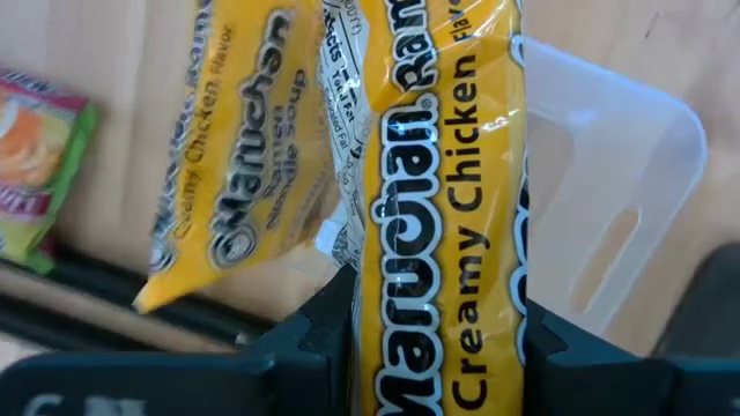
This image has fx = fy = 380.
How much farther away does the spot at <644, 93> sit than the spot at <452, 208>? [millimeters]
around 154 millimetres

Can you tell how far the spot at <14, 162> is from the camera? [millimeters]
around 224 millimetres

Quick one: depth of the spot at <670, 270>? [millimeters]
around 240 millimetres

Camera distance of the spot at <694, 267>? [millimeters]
around 238 millimetres

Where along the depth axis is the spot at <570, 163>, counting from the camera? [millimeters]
around 229 millimetres

